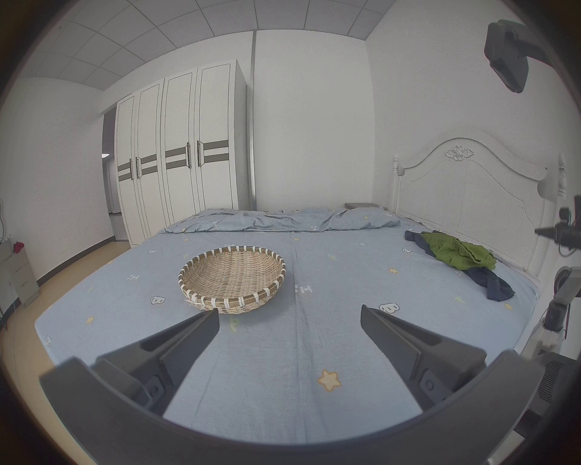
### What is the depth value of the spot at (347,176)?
1.85 m from the camera.

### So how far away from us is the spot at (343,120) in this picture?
Looks like 1.63 m.

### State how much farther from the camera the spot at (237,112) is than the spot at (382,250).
It's 0.57 m deeper.

